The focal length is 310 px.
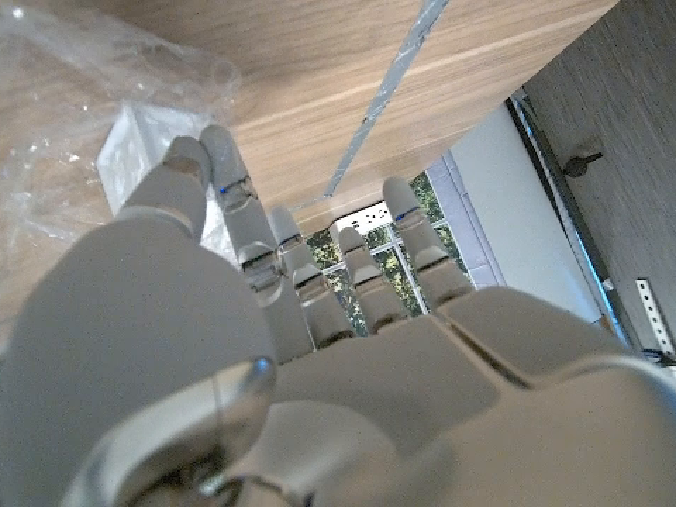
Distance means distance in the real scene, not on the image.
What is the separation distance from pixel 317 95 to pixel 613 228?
1.786 metres

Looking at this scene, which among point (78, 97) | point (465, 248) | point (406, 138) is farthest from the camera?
point (465, 248)

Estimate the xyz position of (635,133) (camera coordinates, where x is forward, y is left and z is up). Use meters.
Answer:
(1.347, -1.106, 0.415)

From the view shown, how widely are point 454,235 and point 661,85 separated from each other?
1.049m

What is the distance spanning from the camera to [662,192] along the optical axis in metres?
1.346

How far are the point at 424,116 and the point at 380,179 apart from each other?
18.4cm

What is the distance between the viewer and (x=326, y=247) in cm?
74.3

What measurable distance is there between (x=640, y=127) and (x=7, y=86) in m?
1.775

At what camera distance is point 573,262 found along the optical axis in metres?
1.715

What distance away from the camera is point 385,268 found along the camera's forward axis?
0.768 meters

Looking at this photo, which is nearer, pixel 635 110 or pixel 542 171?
pixel 635 110

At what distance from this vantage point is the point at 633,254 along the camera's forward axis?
1.506 metres

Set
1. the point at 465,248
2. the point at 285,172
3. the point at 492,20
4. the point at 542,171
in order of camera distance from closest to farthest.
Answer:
the point at 492,20, the point at 285,172, the point at 465,248, the point at 542,171

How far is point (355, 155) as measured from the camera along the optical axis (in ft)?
1.181

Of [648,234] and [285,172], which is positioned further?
[648,234]

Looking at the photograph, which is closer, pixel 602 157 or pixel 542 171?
pixel 602 157

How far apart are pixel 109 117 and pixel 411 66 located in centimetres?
20.0

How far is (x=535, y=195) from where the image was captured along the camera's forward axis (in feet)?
5.680

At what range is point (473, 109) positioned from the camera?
1.298 ft

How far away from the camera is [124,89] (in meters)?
0.133

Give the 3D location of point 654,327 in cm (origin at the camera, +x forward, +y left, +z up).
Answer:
(153.7, -134.9, -29.7)

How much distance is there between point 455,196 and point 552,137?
114.6 cm

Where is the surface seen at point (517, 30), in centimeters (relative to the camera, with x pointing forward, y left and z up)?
(26.4, -13.5, 15.7)
